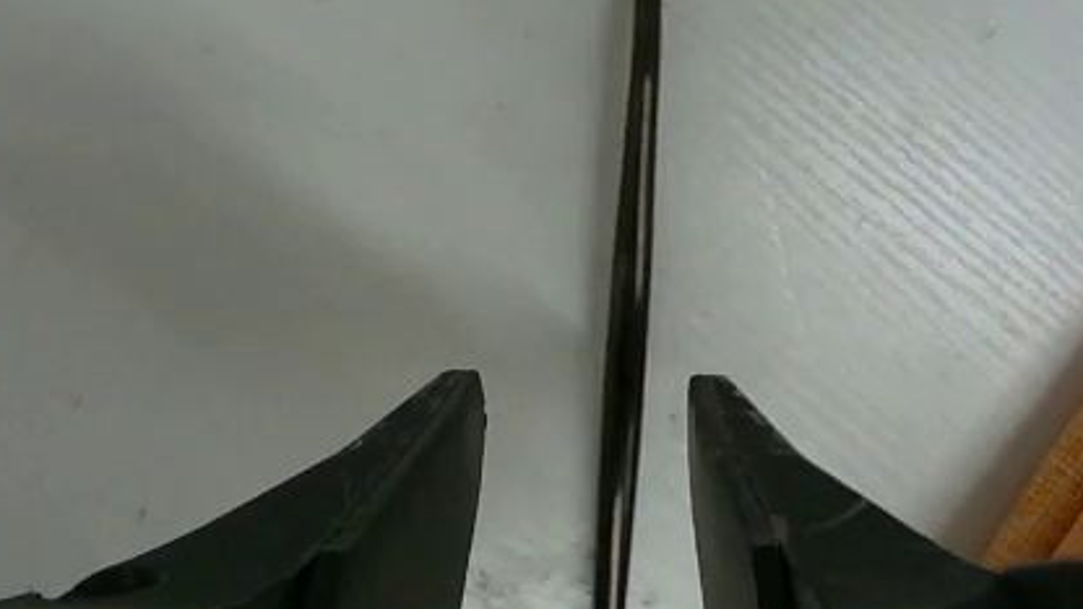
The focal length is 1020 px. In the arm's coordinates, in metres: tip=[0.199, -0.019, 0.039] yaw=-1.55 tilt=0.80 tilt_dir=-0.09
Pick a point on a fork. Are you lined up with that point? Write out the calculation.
Fork: pixel (639, 113)
Spot straight below the gripper: (586, 355)
Gap right in the picture: about 0.009 m
Gap up in the picture: about 0.043 m
Picture right, in the arm's axes = (cos(yaw), sin(yaw)) = (cos(-1.55), sin(-1.55)) = (0.021, -1.000)
Picture up, in the arm's axes = (-sin(yaw), cos(yaw)) = (1.000, 0.021)
Move = gap right * picture right + gap up * picture up = 0.009 * (0.021, -1.000) + 0.043 * (1.000, 0.021) = (0.043, -0.008) m
New position = tip + move = (0.199, -0.019) + (0.043, -0.008) = (0.242, -0.027) m
Distance to move = sqrt(0.043^2 + (-0.008)^2) = 0.044 m
Lined up (within 0.02 m)? 0.044 >= 0.02, so no
